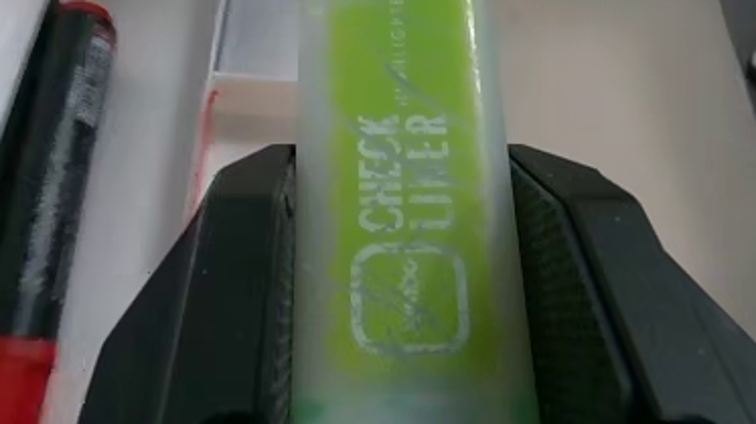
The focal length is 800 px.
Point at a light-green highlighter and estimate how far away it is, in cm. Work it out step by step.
Location: (406, 234)
Edge pixels: (298, 238), (515, 238)
Span in pixels = 515 - 298 = 217 px
Actual span: about 2.3 cm
Depth = focal length * actual span / span in pixels = 800 * 2.3 / 217 = 8.5 cm
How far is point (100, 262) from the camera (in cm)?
17.9
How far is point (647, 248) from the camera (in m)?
0.07
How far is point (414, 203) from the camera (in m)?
0.09
